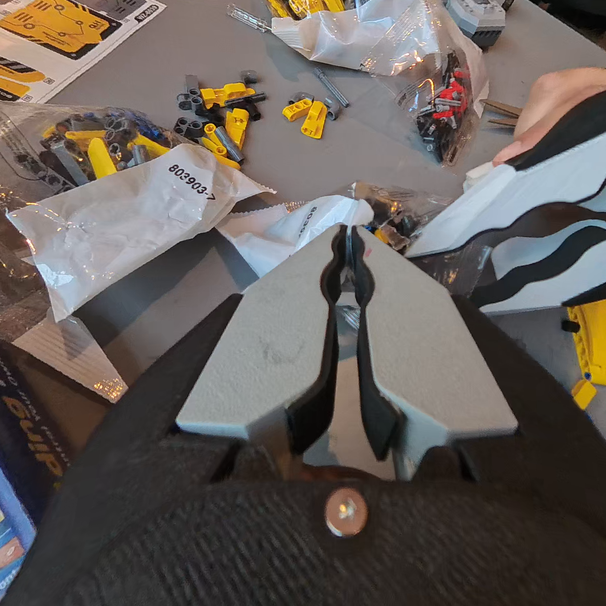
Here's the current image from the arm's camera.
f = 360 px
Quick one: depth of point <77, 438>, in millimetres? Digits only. 173
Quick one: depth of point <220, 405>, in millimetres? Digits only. 73
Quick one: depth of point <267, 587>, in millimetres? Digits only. 49
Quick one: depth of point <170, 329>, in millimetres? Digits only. 193
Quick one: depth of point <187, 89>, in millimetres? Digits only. 241
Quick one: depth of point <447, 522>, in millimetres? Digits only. 50
